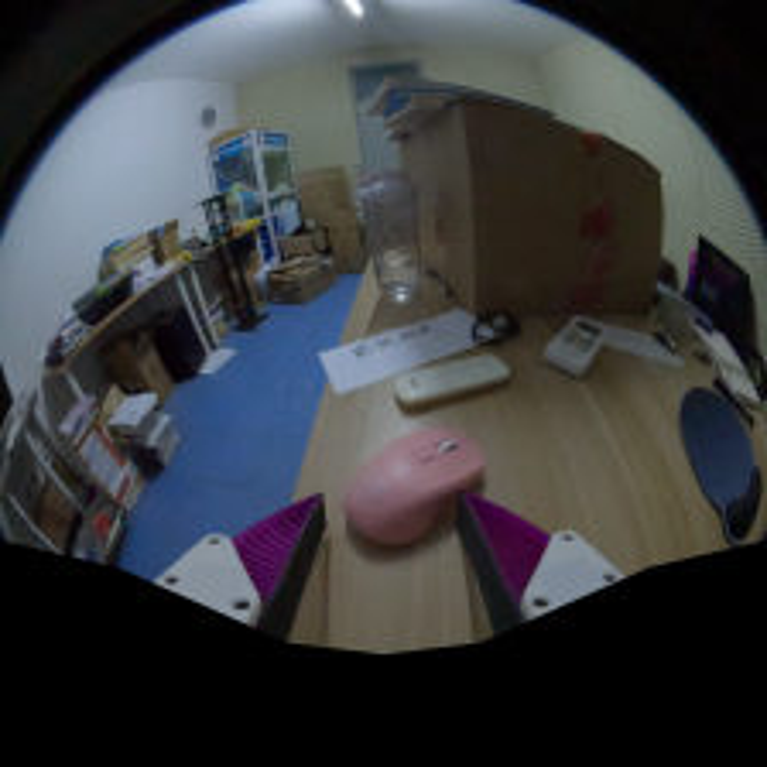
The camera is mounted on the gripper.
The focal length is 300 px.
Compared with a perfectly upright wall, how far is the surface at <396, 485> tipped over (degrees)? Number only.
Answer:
81
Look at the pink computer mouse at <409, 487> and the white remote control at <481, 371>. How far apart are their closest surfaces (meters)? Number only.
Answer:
0.05
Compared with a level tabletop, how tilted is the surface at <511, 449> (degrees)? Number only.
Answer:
0
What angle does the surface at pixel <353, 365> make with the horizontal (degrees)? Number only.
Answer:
1
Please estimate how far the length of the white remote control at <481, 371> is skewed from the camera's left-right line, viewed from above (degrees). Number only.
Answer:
13
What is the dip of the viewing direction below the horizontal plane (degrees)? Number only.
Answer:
39
